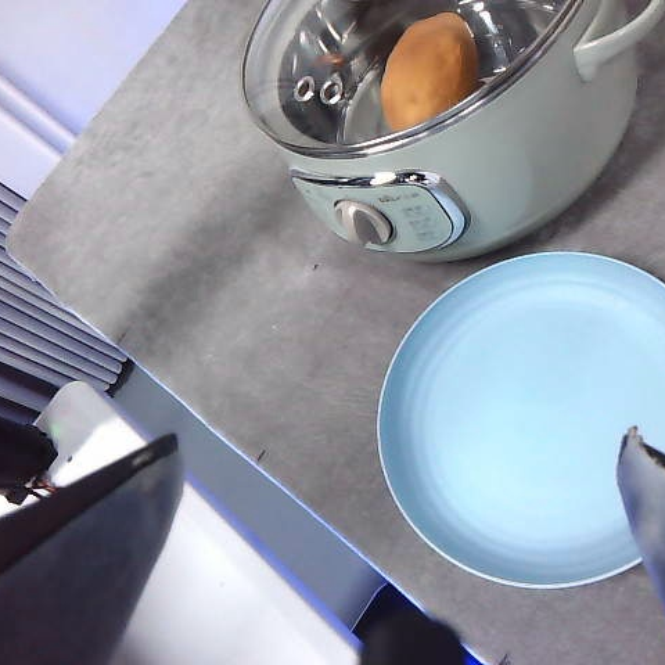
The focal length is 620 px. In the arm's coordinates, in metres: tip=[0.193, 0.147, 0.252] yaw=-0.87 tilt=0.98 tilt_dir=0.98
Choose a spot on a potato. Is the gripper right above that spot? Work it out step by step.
Potato: pixel (430, 67)
Where the gripper would land: (580, 611)
Offset right in the image ≈ -0.032 m
Offset up in the image ≈ 0.310 m
Image right, in the arm's axes = (cos(yaw), sin(yaw)) = (cos(-0.87), sin(-0.87)) = (0.645, -0.764)
Image up, in the arm's axes = (-sin(yaw), cos(yaw)) = (0.764, 0.645)
Move = offset right · image right + offset up · image up = -0.032 · (0.645, -0.764) + 0.310 · (0.764, 0.645) = (0.216, 0.224) m
Goal = tip + move = (0.193, 0.147) + (0.216, 0.224) = (0.409, 0.371) m
Length of the move = √(0.216² + 0.224²) = 0.311 m
Lined up (within 0.02 m)? 0.311 ≥ 0.02, so no
